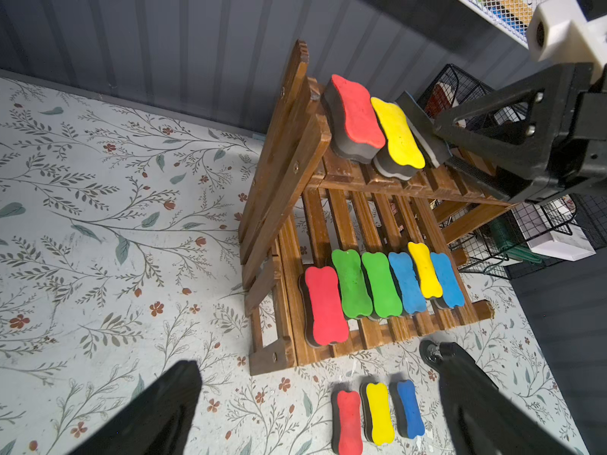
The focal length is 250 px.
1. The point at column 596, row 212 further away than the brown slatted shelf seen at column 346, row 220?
Yes.
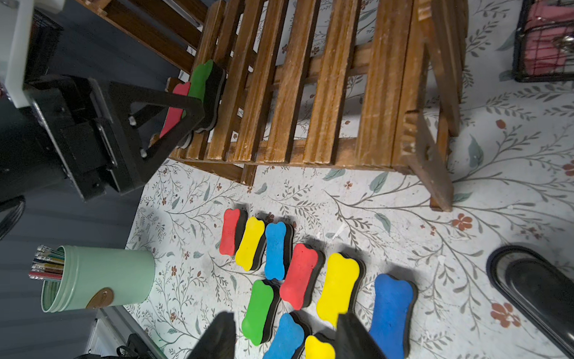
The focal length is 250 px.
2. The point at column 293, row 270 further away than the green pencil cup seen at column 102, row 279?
No.
